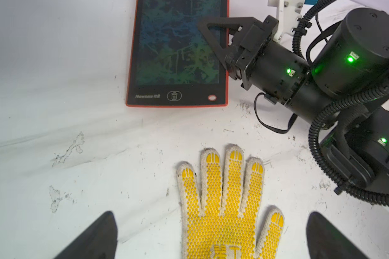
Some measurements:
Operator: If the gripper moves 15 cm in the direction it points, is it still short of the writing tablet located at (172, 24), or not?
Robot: yep
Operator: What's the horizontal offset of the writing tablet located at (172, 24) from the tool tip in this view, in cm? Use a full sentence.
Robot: To be in line with the writing tablet located at (172, 24), the fingertips should slide 6.4 cm to the left.
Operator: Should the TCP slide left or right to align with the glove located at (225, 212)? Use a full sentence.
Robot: Measured against the claw, the glove located at (225, 212) lies right.
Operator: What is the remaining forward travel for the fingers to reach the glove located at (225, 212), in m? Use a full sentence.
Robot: Counting only the direction the gripper points, the glove located at (225, 212) is ahead of the jaw tips by 0.135 m.
